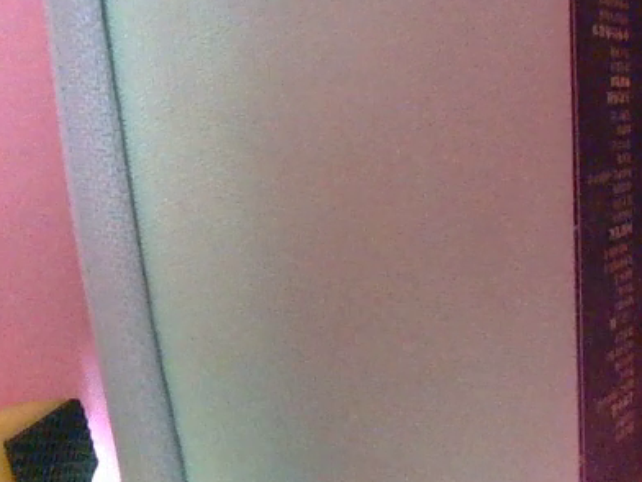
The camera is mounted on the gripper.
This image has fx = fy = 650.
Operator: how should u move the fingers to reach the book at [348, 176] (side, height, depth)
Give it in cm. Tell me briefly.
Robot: Should be 0.8 cm left, 3.5 cm up and 1.2 cm forward.
